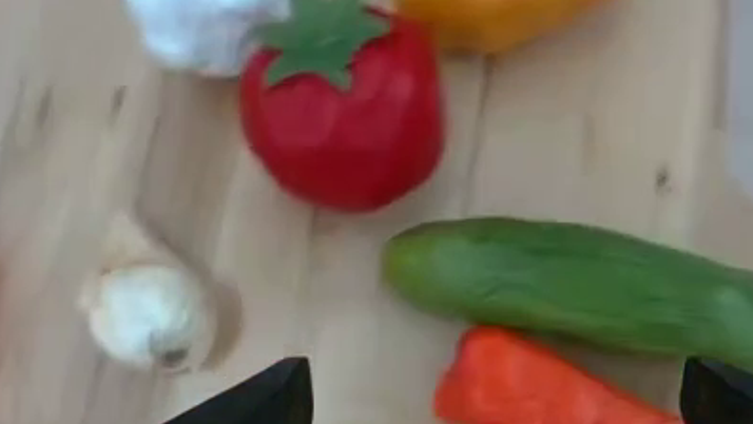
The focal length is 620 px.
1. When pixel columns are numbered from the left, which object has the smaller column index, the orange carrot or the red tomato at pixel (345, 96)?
The red tomato.
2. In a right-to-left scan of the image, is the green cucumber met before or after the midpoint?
Before.
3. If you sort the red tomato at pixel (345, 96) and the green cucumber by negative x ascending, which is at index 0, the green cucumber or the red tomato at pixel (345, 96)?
The green cucumber.
